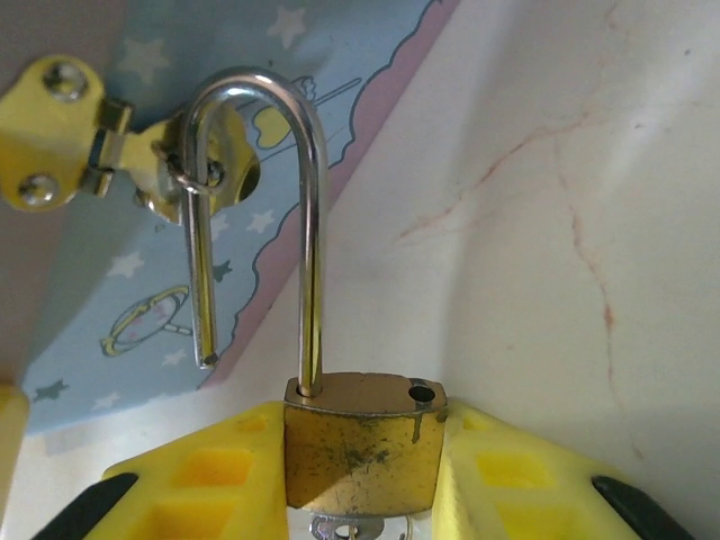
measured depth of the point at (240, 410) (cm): 13.7
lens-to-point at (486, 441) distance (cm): 7.4
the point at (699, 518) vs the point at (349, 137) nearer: point at (699, 518)
